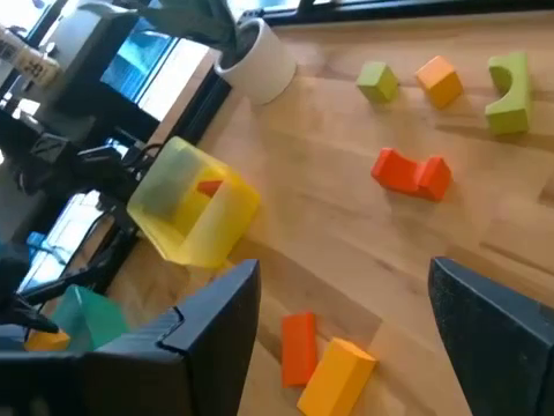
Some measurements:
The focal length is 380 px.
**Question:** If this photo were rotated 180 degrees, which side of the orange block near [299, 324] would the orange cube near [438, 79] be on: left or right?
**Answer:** left

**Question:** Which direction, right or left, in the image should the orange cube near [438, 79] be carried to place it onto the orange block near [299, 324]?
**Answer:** left

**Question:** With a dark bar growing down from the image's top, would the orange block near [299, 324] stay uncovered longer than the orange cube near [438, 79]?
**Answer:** yes

